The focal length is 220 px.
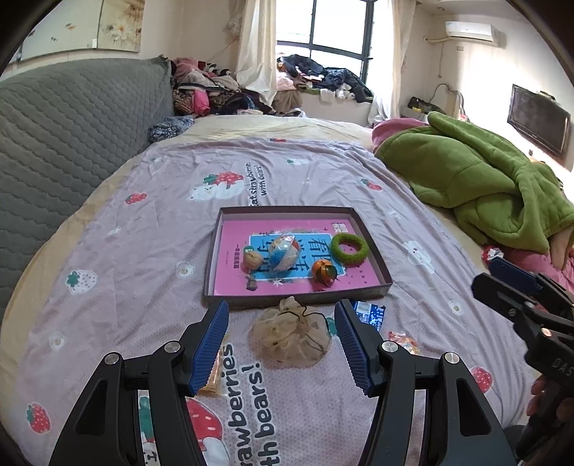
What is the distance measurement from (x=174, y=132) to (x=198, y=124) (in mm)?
260

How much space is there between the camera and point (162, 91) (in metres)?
1.069

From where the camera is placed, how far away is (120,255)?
1.170 feet

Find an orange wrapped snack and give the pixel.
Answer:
(215, 369)

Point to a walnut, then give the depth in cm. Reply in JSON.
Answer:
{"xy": [253, 259], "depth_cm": 36.1}

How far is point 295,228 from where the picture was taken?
1.517ft

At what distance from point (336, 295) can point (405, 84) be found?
3.275 metres

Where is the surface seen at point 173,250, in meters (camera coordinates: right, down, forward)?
(-0.209, 0.008, 0.387)

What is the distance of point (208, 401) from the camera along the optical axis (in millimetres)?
208

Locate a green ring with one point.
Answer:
(350, 246)

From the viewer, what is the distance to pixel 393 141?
2.350 ft

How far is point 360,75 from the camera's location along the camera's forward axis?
2.518 meters

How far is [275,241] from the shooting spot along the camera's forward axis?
36.2 cm

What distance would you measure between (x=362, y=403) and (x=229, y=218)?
1.369 ft

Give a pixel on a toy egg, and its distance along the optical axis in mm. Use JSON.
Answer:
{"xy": [284, 253], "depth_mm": 345}

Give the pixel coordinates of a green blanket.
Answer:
(477,179)

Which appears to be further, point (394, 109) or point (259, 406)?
point (394, 109)

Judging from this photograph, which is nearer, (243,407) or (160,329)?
(243,407)

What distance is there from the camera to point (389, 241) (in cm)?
45.5

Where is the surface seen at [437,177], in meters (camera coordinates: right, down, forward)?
(0.518, -0.230, 0.591)

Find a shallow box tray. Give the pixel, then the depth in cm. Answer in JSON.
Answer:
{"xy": [212, 272], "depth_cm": 34.7}

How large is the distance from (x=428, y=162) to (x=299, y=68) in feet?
8.488
